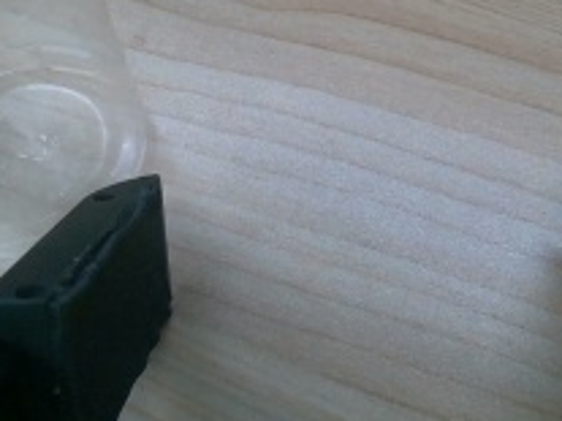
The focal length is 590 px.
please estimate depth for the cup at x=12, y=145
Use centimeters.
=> approximately 12.2cm
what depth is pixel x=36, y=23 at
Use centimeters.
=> approximately 13.7cm
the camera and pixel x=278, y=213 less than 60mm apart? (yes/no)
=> no
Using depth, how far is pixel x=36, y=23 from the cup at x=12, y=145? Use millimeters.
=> approximately 33mm
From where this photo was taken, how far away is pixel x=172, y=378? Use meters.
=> approximately 0.100m
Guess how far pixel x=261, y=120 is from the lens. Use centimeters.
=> approximately 12.0cm
